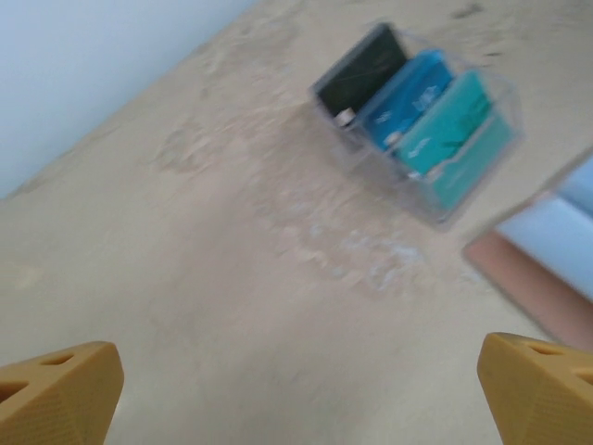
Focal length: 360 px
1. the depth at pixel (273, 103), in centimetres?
38.3 cm, roughly.
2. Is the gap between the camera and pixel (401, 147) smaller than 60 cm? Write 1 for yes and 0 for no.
1
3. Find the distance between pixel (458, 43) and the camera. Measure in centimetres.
Approximately 35.2 cm.
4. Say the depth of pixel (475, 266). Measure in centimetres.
It's 24.1 cm away.
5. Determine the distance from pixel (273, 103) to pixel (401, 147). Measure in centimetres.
About 18.5 cm apart.
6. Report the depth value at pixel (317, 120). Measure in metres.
0.352 m.
